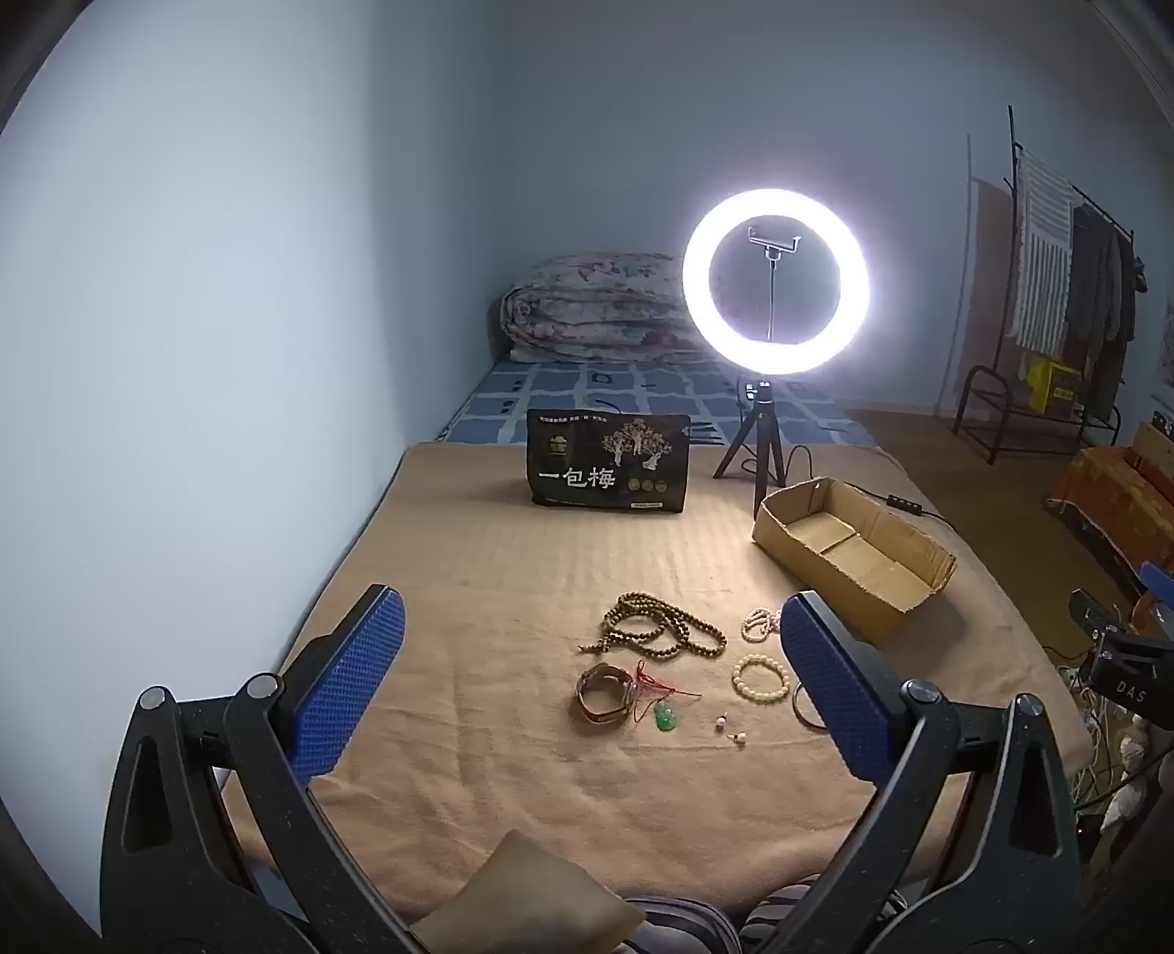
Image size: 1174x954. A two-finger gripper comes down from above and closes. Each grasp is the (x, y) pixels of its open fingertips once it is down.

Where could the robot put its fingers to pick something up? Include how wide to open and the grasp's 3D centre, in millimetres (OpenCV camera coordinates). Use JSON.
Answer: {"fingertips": [[567, 694], [648, 696]], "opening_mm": 77, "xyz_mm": [18, 222, 391]}

